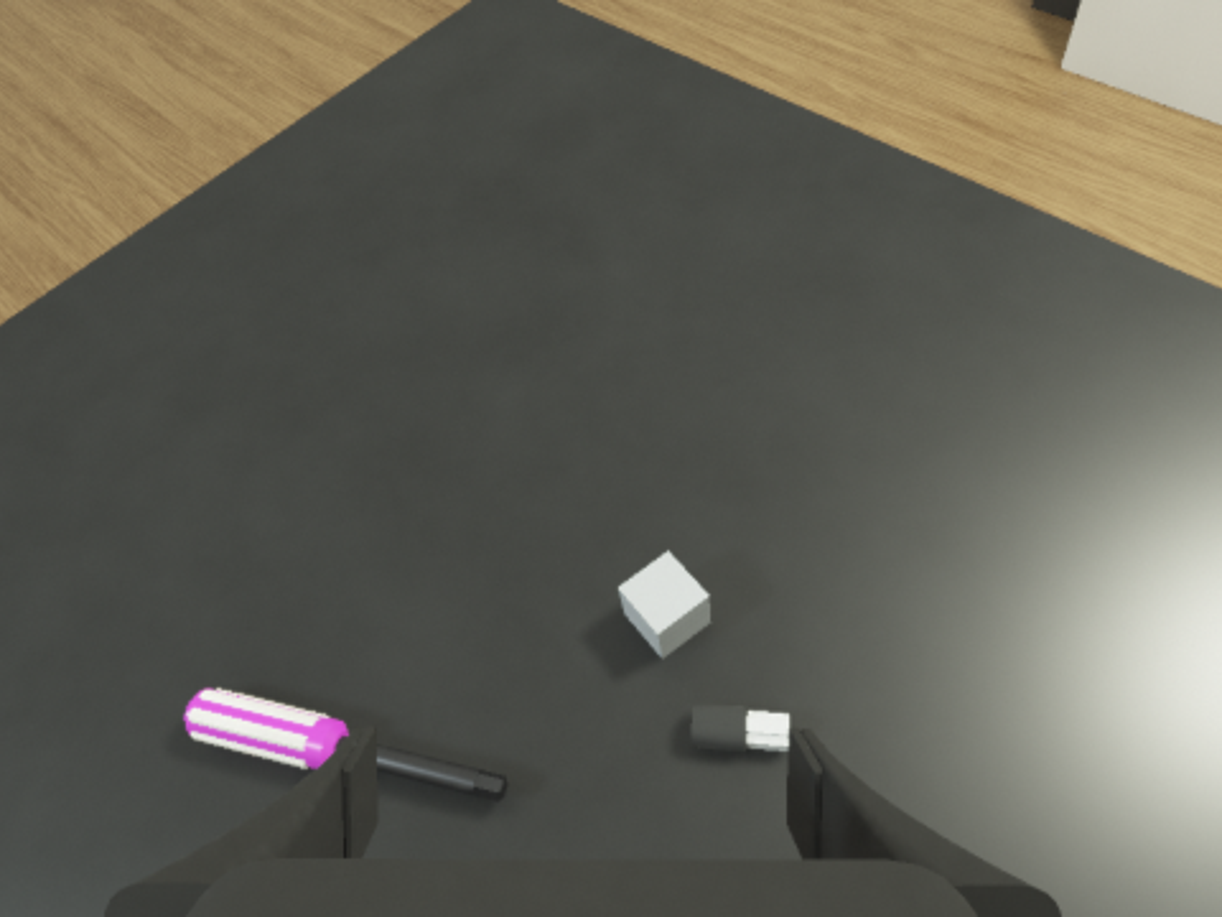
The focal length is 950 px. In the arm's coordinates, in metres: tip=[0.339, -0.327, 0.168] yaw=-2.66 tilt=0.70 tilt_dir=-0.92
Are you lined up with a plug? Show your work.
Plug: at (739, 729)
Going straight down, the gripper lands: below the image
Offset right in the image ≈ 0.031 m
Offset up in the image ≈ 0.064 m
Image right, in the arm's axes = (cos(yaw), sin(yaw)) = (cos(-2.66), sin(-2.66)) = (-0.886, -0.463)
Image up, in the arm's axes = (-sin(yaw), cos(yaw)) = (0.463, -0.886)
Move = offset right * image right + offset up * image up = 0.031 * (-0.886, -0.463) + 0.064 * (0.463, -0.886) = (0.002, -0.071) m
Target = tip + move = (0.339, -0.327) + (0.002, -0.071) = (0.341, -0.398) m
Length of the move = sqrt(0.002^2 + (-0.071)^2) = 0.071 m
Lined up (within 0.02 m)? 0.071 >= 0.02, so no
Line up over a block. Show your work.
Block: at (665, 604)
Going straight down, the gripper lands: below the image
Offset right in the image ≈ 0.007 m
Offset up in the image ≈ 0.109 m
Image right, in the arm's axes = (cos(yaw), sin(yaw)) = (cos(-2.66), sin(-2.66)) = (-0.886, -0.463)
Image up, in the arm's axes = (-sin(yaw), cos(yaw)) = (0.463, -0.886)
Move = offset right * image right + offset up * image up = 0.007 * (-0.886, -0.463) + 0.109 * (0.463, -0.886) = (0.044, -0.100) m
Target = tip + move = (0.339, -0.327) + (0.044, -0.100) = (0.383, -0.427) m
Length of the move = sqrt(0.044^2 + (-0.100)^2) = 0.109 m
Lined up before moving (within 0.02 m)? 0.109 >= 0.02, so no
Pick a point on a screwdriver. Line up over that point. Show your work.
Screwdriver: at (316, 742)
Going straight down, the gripper lands: below the image
Offset right in the image ≈ -0.125 m
Offset up in the image ≈ 0.063 m
Image right, in the arm's axes = (cos(yaw), sin(yaw)) = (cos(-2.66), sin(-2.66)) = (-0.886, -0.463)
Image up, in the arm's axes = (-sin(yaw), cos(yaw)) = (0.463, -0.886)
Move = offset right * image right + offset up * image up = -0.125 * (-0.886, -0.463) + 0.063 * (0.463, -0.886) = (0.140, 0.002) m
Target = tip + move = (0.339, -0.327) + (0.140, 0.002) = (0.479, -0.325) m
Length of the move = sqrt(0.140^2 + 0.002^2) = 0.140 m
Lined up before moving (within 0.02 m)? 0.140 >= 0.02, so no
